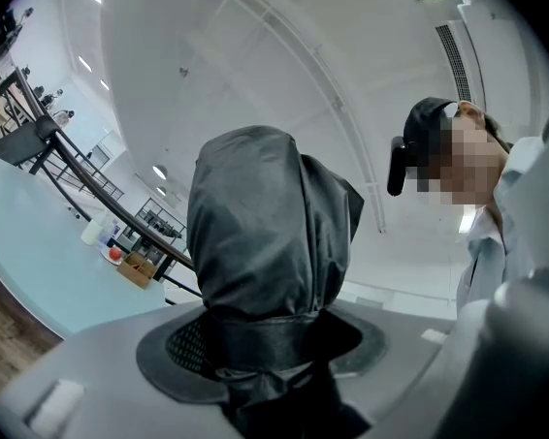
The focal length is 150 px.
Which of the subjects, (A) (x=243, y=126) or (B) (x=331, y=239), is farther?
(A) (x=243, y=126)

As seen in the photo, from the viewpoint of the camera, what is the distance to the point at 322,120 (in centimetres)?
209.0

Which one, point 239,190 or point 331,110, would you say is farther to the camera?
point 331,110

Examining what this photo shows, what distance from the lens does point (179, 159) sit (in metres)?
4.381

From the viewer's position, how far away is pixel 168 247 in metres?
0.991

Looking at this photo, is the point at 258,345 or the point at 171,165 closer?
the point at 258,345

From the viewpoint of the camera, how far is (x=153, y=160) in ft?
14.107

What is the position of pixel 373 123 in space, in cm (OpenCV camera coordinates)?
(133.2, -128.4, 157.1)

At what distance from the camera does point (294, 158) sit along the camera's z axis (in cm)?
10.3

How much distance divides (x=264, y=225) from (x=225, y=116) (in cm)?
371.1

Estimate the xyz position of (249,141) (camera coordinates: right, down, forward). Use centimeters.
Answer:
(-1.8, -5.8, 10.1)

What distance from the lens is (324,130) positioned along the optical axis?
7.246 feet

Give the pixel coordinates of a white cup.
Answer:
(91, 233)

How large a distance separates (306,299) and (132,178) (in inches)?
324.12

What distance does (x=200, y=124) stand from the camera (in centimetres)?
310.4

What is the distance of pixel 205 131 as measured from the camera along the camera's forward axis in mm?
3270

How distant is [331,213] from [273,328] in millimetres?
87

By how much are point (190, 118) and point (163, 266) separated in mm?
3790
